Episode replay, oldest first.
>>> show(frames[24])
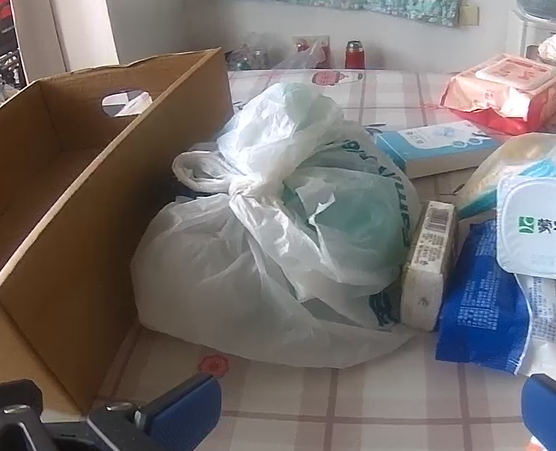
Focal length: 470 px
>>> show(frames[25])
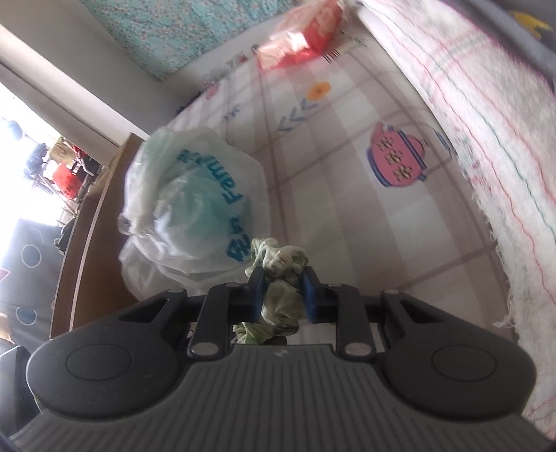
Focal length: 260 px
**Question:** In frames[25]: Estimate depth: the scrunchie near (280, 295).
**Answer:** The camera is separated from the scrunchie near (280, 295) by 4.9 inches.

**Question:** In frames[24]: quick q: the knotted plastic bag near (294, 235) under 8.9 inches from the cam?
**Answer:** No

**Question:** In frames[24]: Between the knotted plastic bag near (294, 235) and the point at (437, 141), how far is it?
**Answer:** The distance of the point at (437, 141) from the knotted plastic bag near (294, 235) is about 10.0 inches.

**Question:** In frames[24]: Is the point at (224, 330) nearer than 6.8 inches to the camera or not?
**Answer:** No

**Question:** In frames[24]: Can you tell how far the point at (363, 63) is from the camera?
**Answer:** Along the camera's viewing axis, the point at (363, 63) is 78.9 inches out.

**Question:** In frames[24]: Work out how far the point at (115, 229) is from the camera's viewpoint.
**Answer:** The photo places the point at (115, 229) at a depth of 13.0 inches.

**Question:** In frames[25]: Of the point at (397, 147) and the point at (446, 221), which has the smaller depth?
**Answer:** The nearer to the camera, of the point at (397, 147) and the point at (446, 221), is the point at (446, 221).

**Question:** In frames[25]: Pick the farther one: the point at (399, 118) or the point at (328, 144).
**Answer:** Looking at the point at (399, 118) and the point at (328, 144), the one further back is the point at (328, 144).

